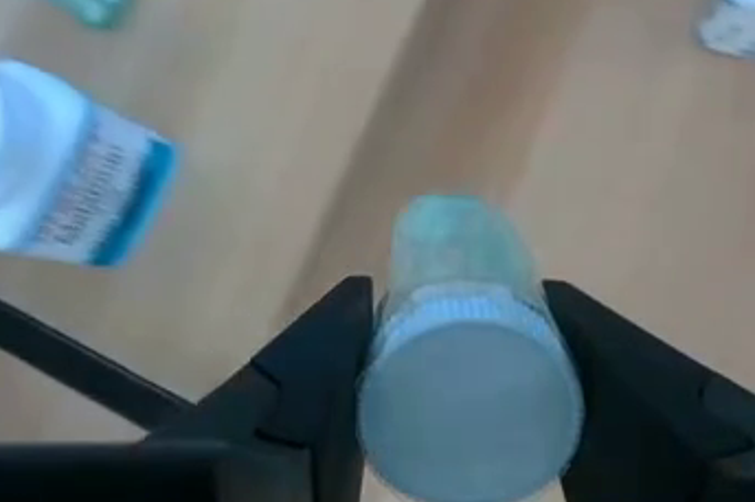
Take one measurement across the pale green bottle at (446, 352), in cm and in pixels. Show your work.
True size: about 2.2 cm
Edges: (372, 352), (569, 352)
Size in the image = 569 - 372 = 197 px
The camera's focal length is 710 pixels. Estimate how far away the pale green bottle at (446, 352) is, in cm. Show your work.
Distance from the camera = focal length * true size / size in the image = 710 * 2.2 / 197 = 7.9 cm
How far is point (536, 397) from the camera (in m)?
0.08
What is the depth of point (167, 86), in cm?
25.5
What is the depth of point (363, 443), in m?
0.08
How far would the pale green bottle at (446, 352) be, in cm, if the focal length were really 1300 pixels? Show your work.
Distance from the camera = focal length * true size / size in the image = 1300 * 2.2 / 197 = 14.5 cm
